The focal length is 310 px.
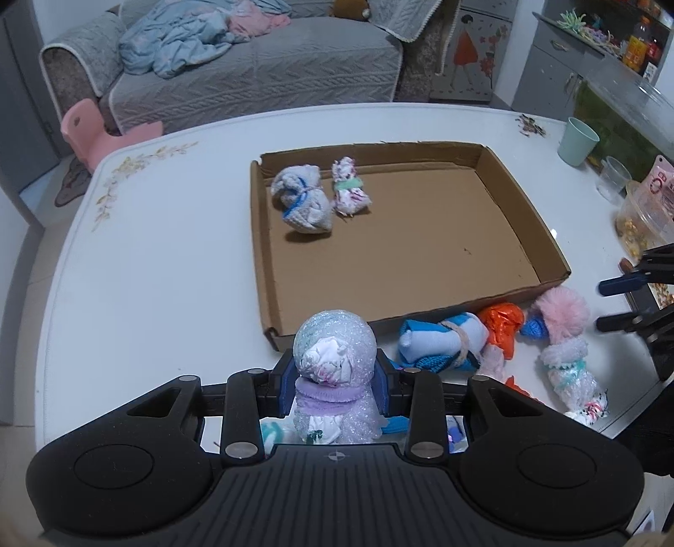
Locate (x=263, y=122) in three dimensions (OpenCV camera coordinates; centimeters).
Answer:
(-11.4, -24.6, 43.8)

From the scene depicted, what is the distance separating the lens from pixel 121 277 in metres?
0.287

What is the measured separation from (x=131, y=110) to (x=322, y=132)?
2.700 feet

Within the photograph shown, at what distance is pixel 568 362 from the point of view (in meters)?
0.218

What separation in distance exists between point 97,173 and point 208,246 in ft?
0.988

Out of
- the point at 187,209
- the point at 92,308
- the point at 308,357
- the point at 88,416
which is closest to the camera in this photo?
the point at 308,357

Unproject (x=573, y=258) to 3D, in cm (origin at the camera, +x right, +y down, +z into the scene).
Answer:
(31.8, -2.9, 33.2)

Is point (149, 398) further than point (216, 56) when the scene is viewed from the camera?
No

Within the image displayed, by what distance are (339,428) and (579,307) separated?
0.892 ft

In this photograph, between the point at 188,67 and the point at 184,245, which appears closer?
the point at 184,245

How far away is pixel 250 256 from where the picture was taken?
1.013 feet

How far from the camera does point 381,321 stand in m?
0.233

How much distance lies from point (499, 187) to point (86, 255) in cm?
52.9

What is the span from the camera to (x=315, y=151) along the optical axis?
13.21 inches

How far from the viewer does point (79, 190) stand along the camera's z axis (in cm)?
91.5

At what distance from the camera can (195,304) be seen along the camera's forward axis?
0.913 feet

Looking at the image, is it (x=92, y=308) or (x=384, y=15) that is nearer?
(x=92, y=308)

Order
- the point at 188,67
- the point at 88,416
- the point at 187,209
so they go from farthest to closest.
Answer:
1. the point at 188,67
2. the point at 187,209
3. the point at 88,416

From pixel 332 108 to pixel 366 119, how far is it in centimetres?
6.3

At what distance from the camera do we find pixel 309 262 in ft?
0.982

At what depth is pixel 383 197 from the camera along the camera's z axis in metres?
0.348

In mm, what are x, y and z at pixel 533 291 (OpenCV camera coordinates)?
(191, 12, 261)

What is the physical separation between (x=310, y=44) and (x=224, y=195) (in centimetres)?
83.3
